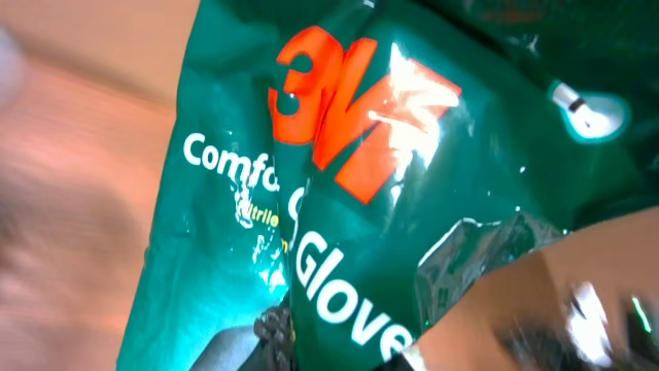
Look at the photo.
camera depth of the point at (51, 182) - 0.458 metres.
camera-to-point at (23, 336) distance - 0.370 metres.
farthest of the point at (45, 274) and the point at (67, 90) - The point at (67, 90).
est. distance the point at (45, 274) to the point at (141, 17) - 0.367 metres.
the point at (107, 337) range from camera - 0.406 metres.
viewer distance to the point at (43, 221) - 0.431 metres.
